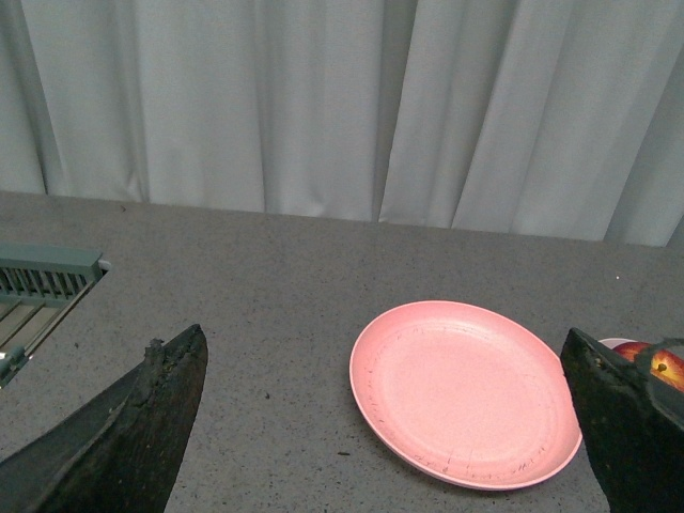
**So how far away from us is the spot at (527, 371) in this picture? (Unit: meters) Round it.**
0.46

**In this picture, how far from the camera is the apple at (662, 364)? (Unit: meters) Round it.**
0.39

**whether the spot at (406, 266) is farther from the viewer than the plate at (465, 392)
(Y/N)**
Y

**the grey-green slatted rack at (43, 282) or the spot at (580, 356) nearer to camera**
spot at (580, 356)

